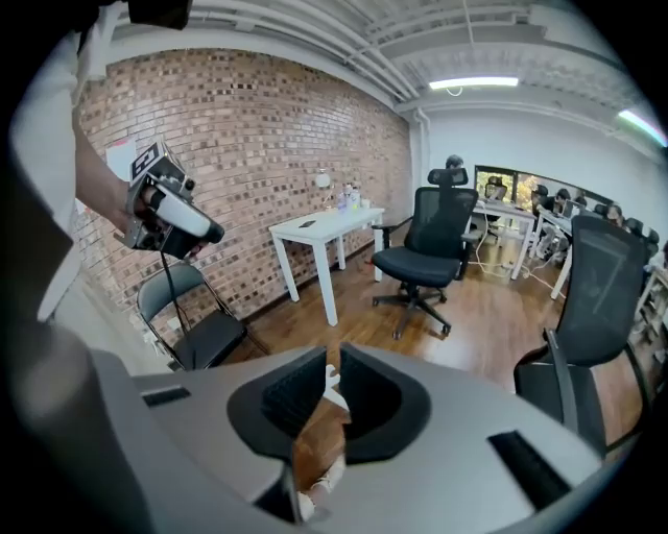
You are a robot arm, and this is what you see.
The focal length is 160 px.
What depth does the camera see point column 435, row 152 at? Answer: The depth is 8.2 feet.
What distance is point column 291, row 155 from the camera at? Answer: 4.0 feet.
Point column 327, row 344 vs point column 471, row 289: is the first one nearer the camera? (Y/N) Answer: Y
